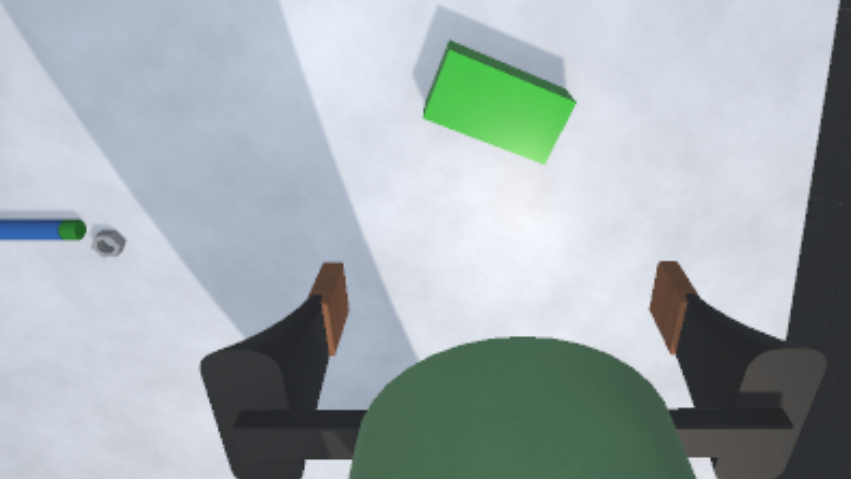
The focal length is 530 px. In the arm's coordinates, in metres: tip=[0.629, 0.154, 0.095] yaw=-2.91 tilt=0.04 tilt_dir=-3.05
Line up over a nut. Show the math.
Nut: at (113, 240)
Where the gripper would land: (476, 135)
Gap right in the picture ≈ -0.235 m
Gap up in the picture ≈ -0.075 m
Picture right, in the arm's axes = (cos(yaw), sin(yaw)) = (cos(-2.91), sin(-2.91)) = (-0.973, -0.230)
Picture up, in the arm's axes = (-sin(yaw), cos(yaw)) = (0.230, -0.973)
Move = gap right × picture right + gap up × picture up = -0.235 × (-0.973, -0.230) + (-0.075) × (0.230, -0.973) = (0.211, 0.127) m
Goal = tip + move = (0.629, 0.154) + (0.211, 0.127) = (0.840, 0.281) m
Length of the move = √(0.211² + 0.127²) = 0.246 m
Already lined up (within 0.02 m)? 0.246 ≥ 0.02, so no
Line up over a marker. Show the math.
Marker: at (11, 229)
Where the gripper would land: (476, 135)
Gap right in the picture ≈ -0.290 m
Gap up in the picture ≈ -0.063 m
Picture right, in the arm's axes = (cos(yaw), sin(yaw)) = (cos(-2.91), sin(-2.91)) = (-0.973, -0.230)
Picture up, in the arm's axes = (-sin(yaw), cos(yaw)) = (0.230, -0.973)
Move = gap right × picture right + gap up × picture up = -0.290 × (-0.973, -0.230) + (-0.063) × (0.230, -0.973) = (0.268, 0.128) m
Goal = tip + move = (0.629, 0.154) + (0.268, 0.128) = (0.897, 0.282) m
Length of the move = √(0.268² + 0.128²) = 0.297 m
Already lined up (within 0.02 m)? 0.297 ≥ 0.02, so no
